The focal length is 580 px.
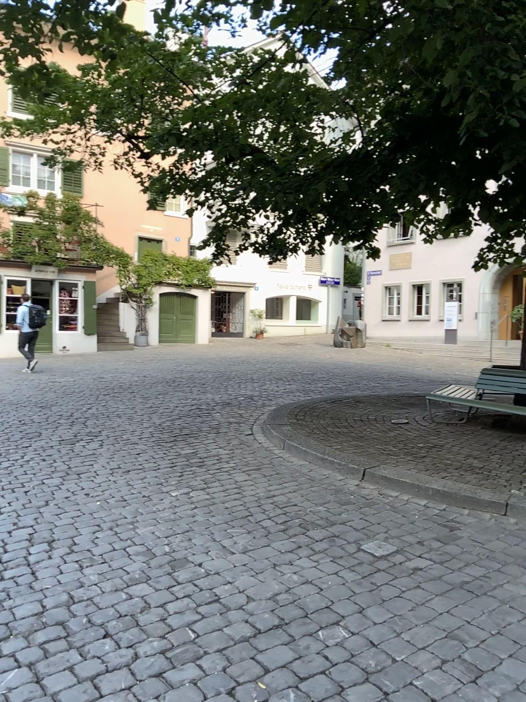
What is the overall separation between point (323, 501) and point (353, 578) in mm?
1227

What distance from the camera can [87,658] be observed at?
7.94 feet

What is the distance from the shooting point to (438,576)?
3.17 m

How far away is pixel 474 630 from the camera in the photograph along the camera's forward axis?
2.64 m

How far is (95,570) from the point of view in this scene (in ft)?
10.5

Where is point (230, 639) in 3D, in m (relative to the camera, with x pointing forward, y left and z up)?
(2.55, 0.15, -1.27)

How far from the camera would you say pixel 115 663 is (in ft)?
7.82

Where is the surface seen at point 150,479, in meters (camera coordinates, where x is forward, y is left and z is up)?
(4.81, 0.94, -1.08)

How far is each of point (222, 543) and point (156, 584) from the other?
0.62m

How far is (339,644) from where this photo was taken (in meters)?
2.52

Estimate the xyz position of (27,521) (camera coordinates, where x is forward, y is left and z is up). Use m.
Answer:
(3.92, 1.60, -1.16)

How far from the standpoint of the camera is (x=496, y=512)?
412 cm

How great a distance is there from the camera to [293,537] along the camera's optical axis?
368 cm

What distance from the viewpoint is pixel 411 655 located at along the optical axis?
2447mm
